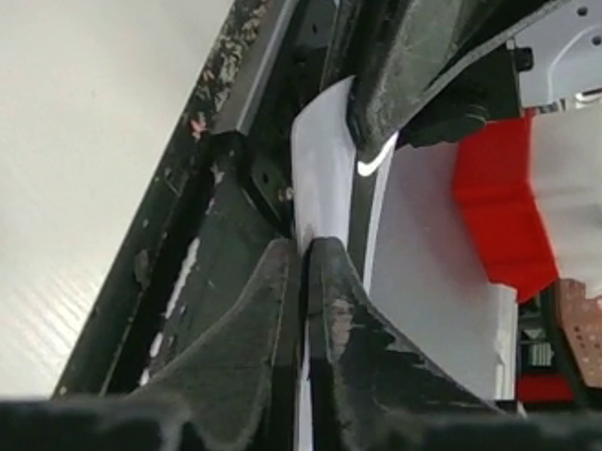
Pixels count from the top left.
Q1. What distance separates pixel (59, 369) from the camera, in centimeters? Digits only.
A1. 31.6

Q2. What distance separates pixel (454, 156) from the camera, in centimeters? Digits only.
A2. 81.9

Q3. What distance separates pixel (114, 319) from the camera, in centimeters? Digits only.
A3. 34.8

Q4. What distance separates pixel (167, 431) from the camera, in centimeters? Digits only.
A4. 3.4

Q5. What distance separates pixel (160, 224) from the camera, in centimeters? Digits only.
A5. 38.3

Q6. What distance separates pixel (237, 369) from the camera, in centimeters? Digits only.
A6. 8.5

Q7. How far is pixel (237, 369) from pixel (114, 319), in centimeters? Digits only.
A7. 27.4

